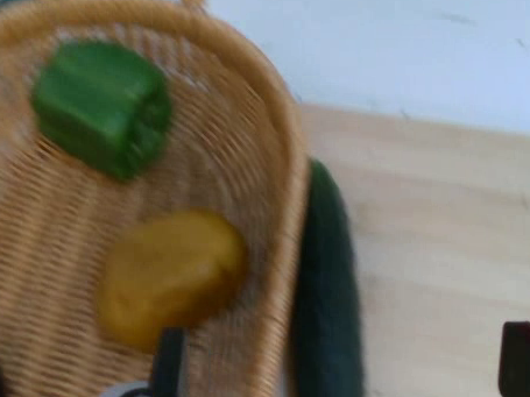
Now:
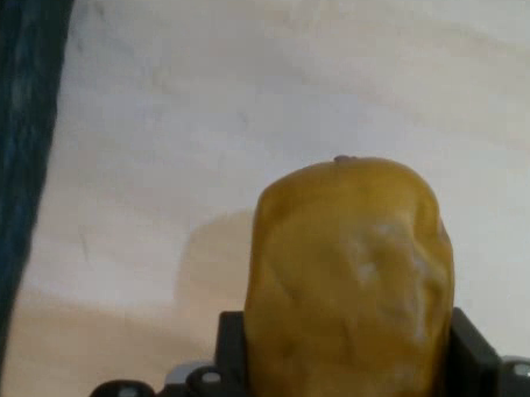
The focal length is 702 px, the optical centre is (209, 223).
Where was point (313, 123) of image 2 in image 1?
out of view
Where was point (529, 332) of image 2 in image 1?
out of view
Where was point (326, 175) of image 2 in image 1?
out of view
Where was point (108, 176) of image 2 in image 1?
out of view
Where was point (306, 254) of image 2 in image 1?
out of view
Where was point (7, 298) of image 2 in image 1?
out of view
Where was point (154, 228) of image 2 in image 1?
out of view
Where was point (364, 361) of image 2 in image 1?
out of view
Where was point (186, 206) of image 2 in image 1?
out of view
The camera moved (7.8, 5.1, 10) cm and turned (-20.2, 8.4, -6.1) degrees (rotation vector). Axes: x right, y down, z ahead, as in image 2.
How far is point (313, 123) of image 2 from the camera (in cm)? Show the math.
Match in image 1: out of view, so can't triangulate
Estimated depth: about 29.4 cm
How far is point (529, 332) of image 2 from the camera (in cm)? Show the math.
Match in image 1: out of view, so can't triangulate
Estimated depth: about 28.2 cm
